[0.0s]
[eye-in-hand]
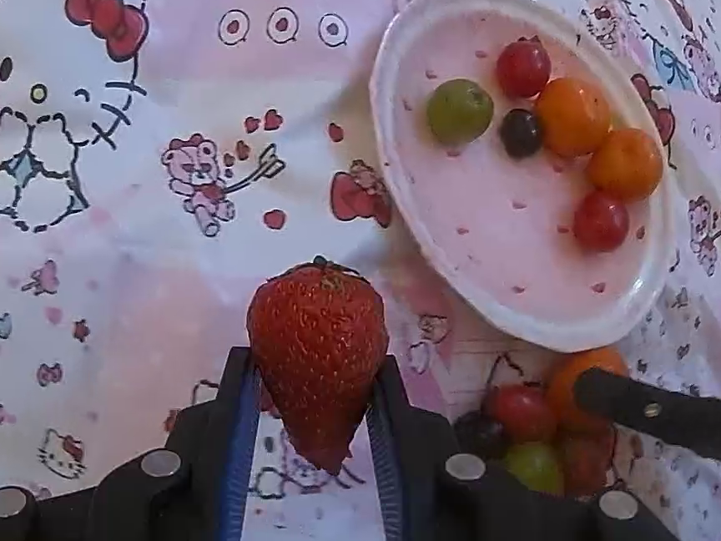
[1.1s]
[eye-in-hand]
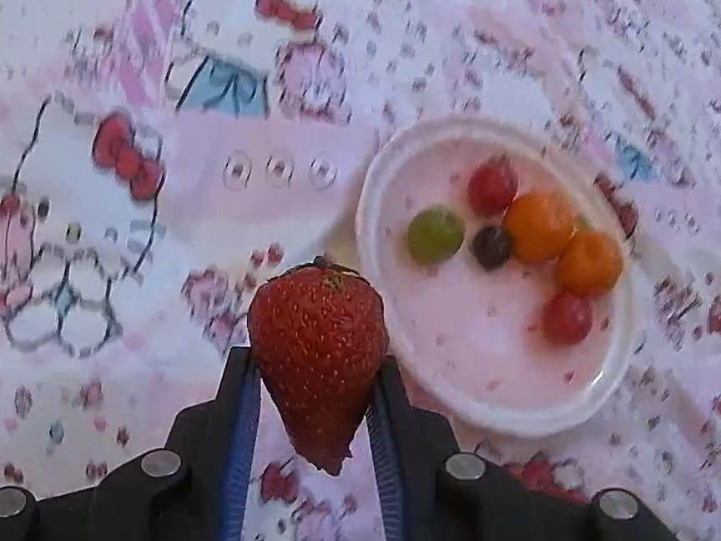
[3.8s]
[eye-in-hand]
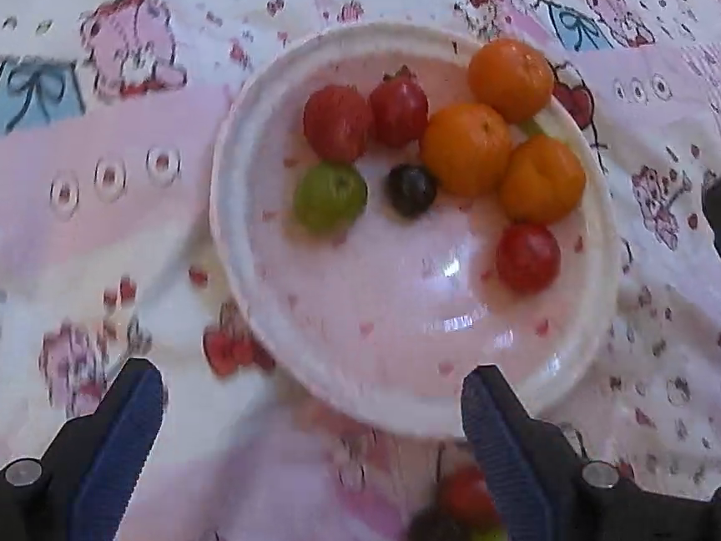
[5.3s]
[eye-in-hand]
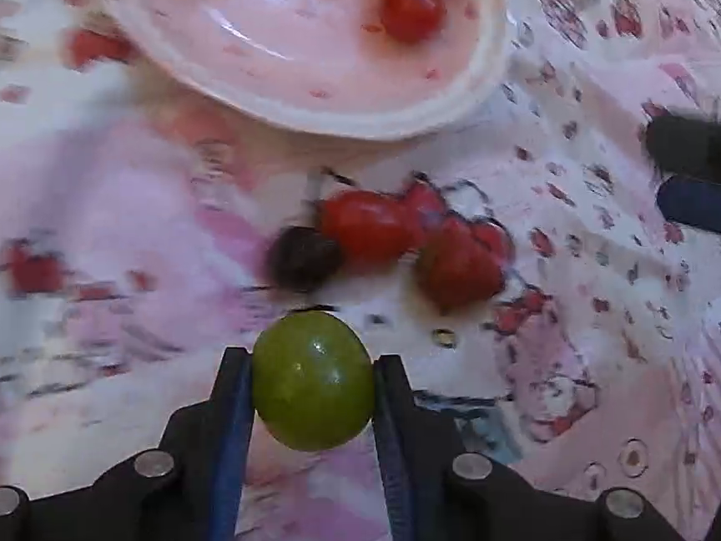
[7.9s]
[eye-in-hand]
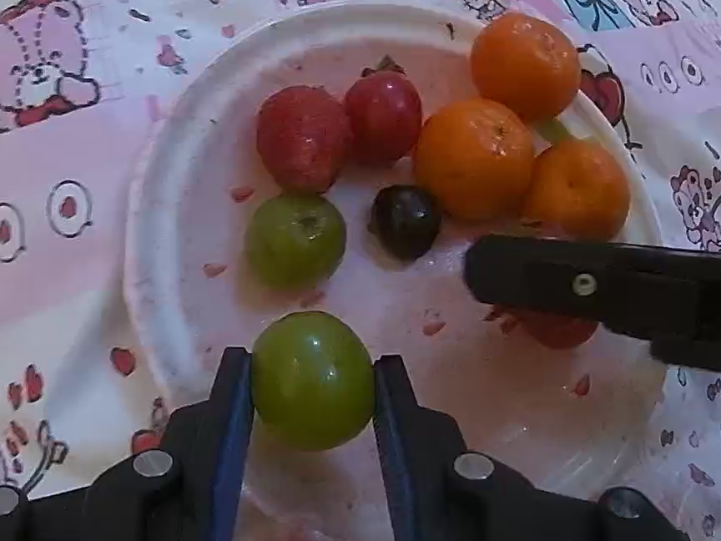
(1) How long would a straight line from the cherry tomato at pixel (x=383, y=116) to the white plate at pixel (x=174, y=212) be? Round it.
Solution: 0.08 m
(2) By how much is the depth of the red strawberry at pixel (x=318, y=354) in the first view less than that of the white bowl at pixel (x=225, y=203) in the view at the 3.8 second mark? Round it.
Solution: 0.09 m
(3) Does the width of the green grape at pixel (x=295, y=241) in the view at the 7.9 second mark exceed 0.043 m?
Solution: nope
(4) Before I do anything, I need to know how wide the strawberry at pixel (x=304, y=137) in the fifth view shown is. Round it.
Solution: 0.03 m
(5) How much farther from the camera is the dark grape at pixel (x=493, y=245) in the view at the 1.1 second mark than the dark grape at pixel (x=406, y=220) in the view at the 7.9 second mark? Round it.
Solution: 0.12 m
